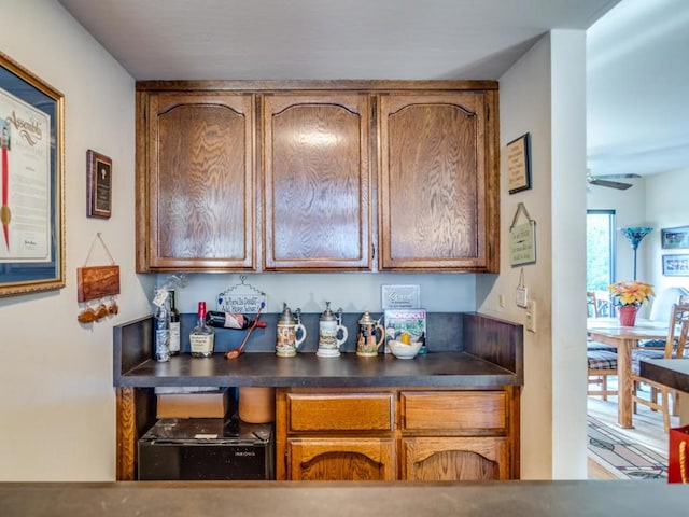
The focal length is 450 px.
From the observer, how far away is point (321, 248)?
2113 mm

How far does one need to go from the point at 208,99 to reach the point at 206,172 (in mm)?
343

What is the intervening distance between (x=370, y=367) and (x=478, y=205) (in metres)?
0.91

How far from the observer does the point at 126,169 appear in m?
1.97

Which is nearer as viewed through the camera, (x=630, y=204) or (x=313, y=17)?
(x=313, y=17)

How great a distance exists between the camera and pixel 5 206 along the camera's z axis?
1172 millimetres

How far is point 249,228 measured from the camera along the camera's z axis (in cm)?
210

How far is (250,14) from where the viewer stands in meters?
1.53

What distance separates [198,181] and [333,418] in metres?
1.23

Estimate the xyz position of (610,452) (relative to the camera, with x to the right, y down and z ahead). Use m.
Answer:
(1.85, 1.35, 3.10)

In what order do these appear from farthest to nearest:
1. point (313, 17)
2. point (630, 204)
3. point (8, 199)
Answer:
1. point (630, 204)
2. point (313, 17)
3. point (8, 199)

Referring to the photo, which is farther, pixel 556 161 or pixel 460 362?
pixel 460 362

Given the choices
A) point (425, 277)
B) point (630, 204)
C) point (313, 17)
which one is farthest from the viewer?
point (630, 204)

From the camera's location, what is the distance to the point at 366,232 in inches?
83.0

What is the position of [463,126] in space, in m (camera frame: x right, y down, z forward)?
(0.56, -0.62, 2.11)

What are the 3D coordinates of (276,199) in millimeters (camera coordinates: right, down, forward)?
(-322, -276, 2104)

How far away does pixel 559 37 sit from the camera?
166 cm

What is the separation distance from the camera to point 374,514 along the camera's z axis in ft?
1.81

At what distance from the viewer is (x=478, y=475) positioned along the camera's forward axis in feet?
6.12

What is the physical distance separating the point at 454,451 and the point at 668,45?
2.14 metres

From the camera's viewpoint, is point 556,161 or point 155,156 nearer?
point 556,161

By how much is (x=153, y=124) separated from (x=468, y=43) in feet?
4.70

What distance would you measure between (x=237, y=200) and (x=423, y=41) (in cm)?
105
